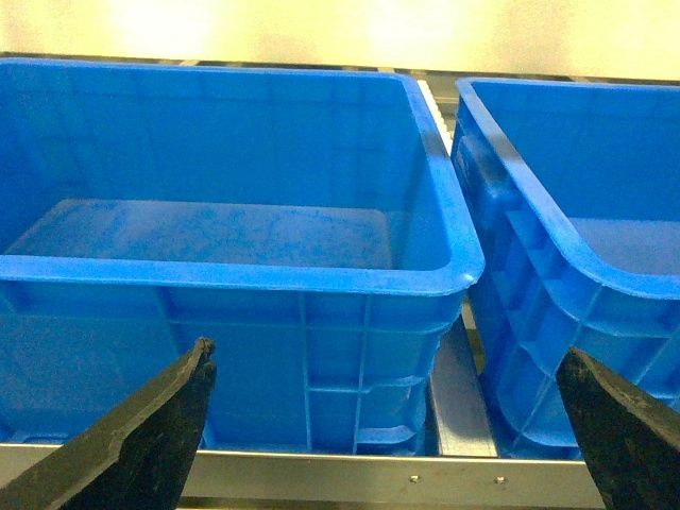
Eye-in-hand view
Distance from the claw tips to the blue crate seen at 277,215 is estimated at 16.5 inches.
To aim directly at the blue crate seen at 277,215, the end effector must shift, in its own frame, down.
